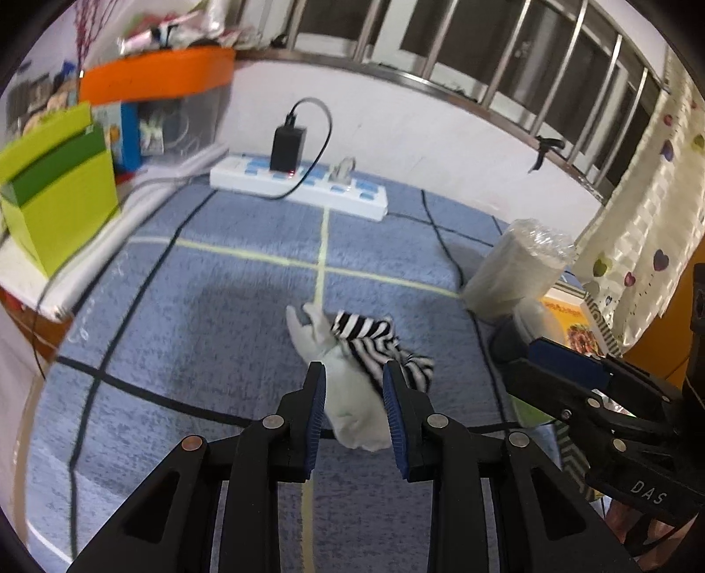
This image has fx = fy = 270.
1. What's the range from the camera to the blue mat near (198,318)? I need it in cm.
19.2
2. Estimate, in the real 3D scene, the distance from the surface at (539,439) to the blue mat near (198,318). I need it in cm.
32.8
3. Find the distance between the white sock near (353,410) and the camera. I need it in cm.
13.2
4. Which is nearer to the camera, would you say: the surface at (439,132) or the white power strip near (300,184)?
white power strip near (300,184)
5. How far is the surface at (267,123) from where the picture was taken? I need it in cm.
46.3
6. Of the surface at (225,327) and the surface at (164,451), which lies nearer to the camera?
surface at (164,451)
